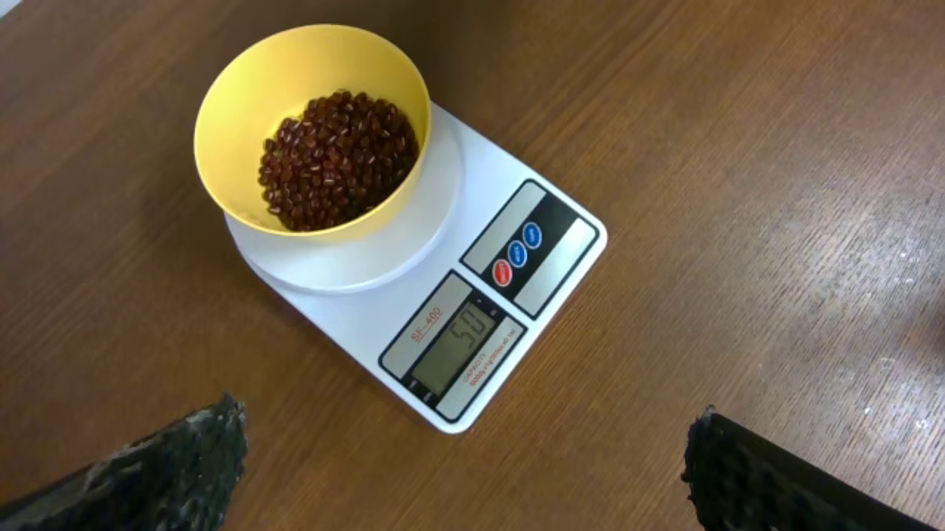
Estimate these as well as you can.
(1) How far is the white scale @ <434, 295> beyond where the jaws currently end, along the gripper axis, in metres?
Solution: 0.168 metres.
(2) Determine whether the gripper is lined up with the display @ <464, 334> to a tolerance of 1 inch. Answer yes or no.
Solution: No.
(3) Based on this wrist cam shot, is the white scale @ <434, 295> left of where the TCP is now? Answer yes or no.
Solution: Yes.
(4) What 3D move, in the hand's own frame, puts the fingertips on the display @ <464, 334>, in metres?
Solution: Left by 0.005 metres; down by 0.082 metres; forward by 0.157 metres.
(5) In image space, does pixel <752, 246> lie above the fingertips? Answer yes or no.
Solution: Yes.
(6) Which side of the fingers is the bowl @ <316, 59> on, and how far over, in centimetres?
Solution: Left by 8.7 centimetres.
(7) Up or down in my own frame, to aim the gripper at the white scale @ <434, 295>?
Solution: Down.
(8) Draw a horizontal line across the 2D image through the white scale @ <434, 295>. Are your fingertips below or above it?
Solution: Below.
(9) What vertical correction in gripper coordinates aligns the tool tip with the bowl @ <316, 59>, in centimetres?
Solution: Up by 5.9 centimetres.
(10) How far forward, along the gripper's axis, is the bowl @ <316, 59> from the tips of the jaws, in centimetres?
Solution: 21.9 centimetres.
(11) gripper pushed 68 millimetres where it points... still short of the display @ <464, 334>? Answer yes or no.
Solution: Yes.
